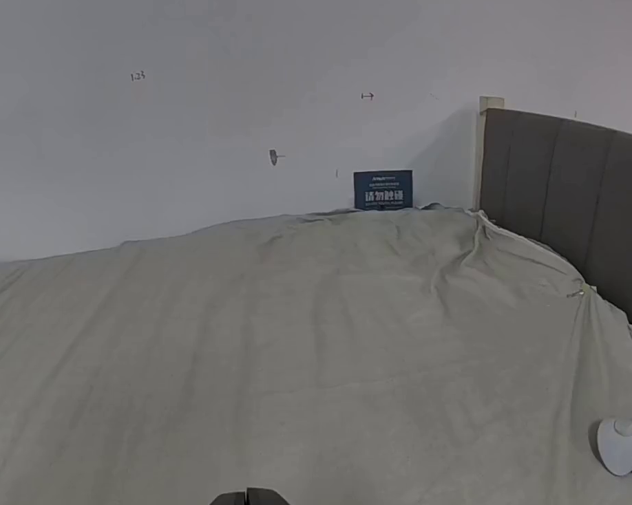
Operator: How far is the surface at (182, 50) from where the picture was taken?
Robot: Around 94.0 cm.
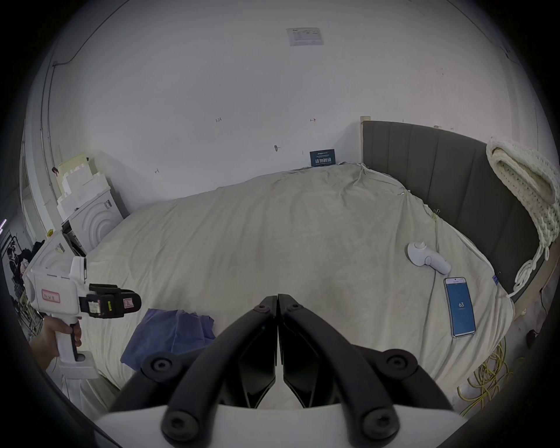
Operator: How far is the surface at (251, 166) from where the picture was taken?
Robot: Around 110.8 cm.
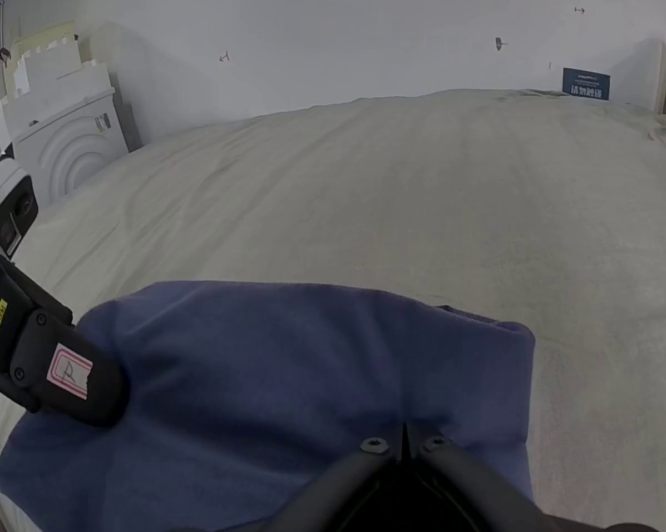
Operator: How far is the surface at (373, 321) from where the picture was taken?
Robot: Around 12.8 cm.
